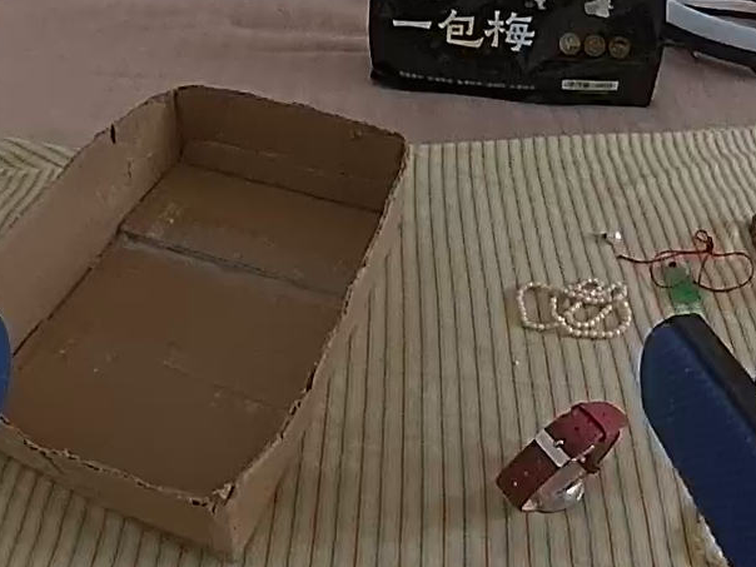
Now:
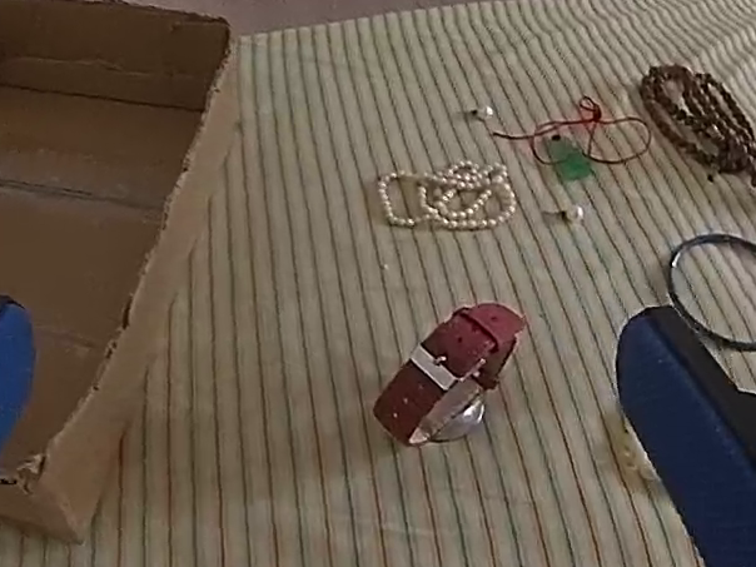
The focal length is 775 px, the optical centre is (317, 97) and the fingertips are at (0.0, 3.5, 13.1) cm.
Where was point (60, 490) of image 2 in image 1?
[235, 516]
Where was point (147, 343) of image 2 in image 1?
[312, 406]
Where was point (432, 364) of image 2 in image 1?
[551, 445]
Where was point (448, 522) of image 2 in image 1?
out of view
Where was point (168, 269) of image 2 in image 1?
[336, 347]
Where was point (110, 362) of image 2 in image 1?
[294, 418]
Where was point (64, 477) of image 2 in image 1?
[242, 506]
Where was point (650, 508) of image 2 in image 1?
out of view
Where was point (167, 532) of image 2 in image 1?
[307, 562]
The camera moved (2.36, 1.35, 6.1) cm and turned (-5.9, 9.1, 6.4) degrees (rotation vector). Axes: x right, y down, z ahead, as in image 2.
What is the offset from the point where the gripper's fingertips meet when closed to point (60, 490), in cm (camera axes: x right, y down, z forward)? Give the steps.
In image 1: (235, 516)
Lens distortion: too large to triangulate
Depth ≈ 21.2 cm
Right of the camera ≈ -8.1 cm
Down from the camera ≈ 12.4 cm
From the fingertips = (right, down, depth) − fingertips = (-8.1, 12.4, 21.2) − (0.0, 3.5, 13.1) = (-8.1, 8.9, 8.1) cm
Would closing now pinch that exact spot? no
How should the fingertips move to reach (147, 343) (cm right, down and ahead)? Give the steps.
In image 1: (312, 406)
Lens distortion: too large to triangulate
Depth ≈ 28.5 cm
Right of the camera ≈ -6.6 cm
Down from the camera ≈ 9.6 cm
From the fingertips = (right, down, depth) − fingertips = (-6.6, 9.6, 28.5) − (0.0, 3.5, 13.1) = (-6.6, 6.1, 15.4) cm
Would closing now pinch that exact spot? no
